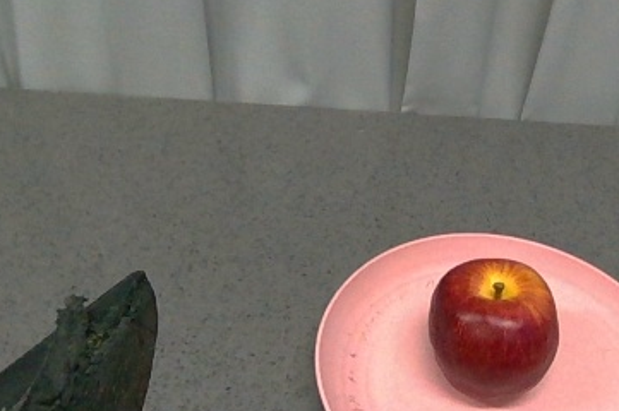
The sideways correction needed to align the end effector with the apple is 6 cm to the right.
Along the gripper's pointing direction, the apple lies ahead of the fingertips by 22 cm.
